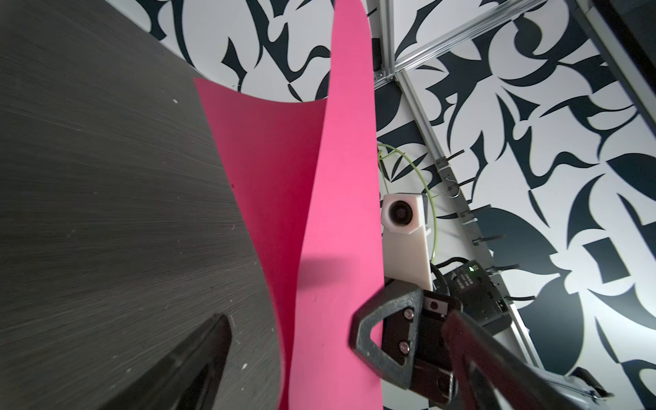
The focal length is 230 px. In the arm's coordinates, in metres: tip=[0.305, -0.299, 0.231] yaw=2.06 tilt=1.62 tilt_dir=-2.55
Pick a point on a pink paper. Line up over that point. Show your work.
Pink paper: at (336, 268)
Going straight down, the gripper lands at: (316, 334)
Offset right in the image ~ -0.014 m (measured in the arm's xy plane; from this camera angle, the point appears right of the landing spot)
Offset up in the image ~ 0.016 m
Image right, in the arm's axes = (cos(yaw), sin(yaw)) = (cos(2.06), sin(2.06)) = (-0.470, 0.883)
Image up, in the arm's axes = (-sin(yaw), cos(yaw)) = (-0.883, -0.470)
Move = offset right * image right + offset up * image up = -0.014 * (-0.470, 0.883) + 0.016 * (-0.883, -0.470) = (-0.008, -0.020) m
Target = tip + move = (0.305, -0.299) + (-0.008, -0.020) = (0.297, -0.319) m
Length of the move = sqrt((-0.008)**2 + (-0.020)**2) = 0.022 m
Lined up before the move (within 0.02 m)? 0.022 >= 0.02, so no
